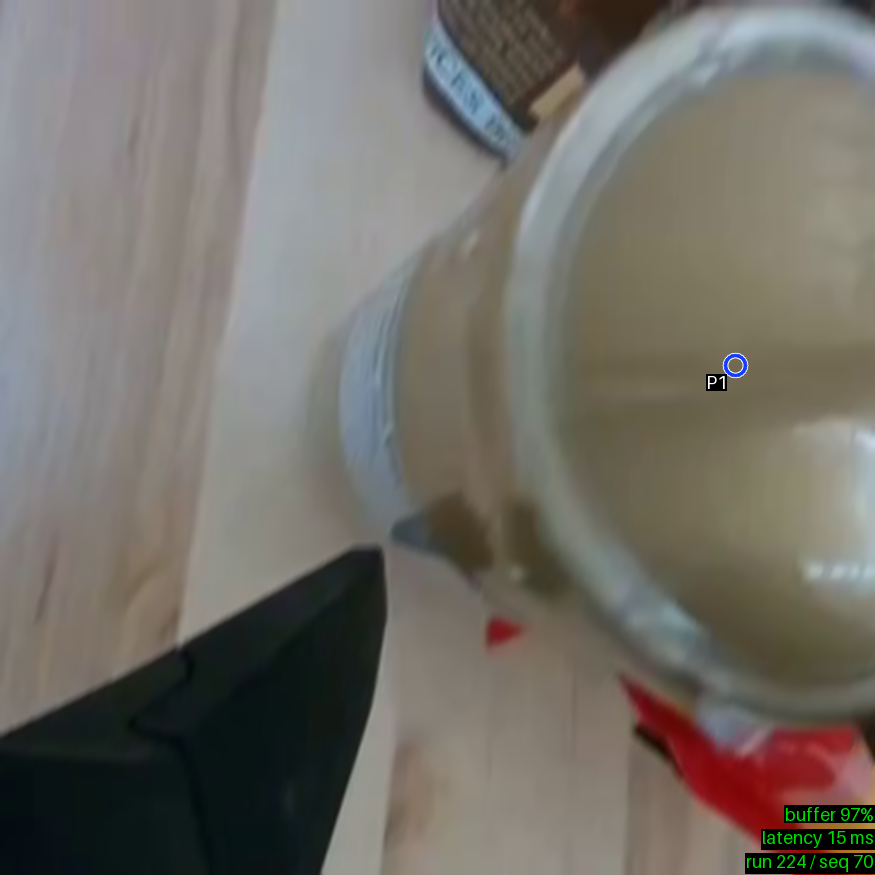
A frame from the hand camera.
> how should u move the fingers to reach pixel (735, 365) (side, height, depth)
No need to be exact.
The move is 1 cm right, 4 cm up and 4 cm back.
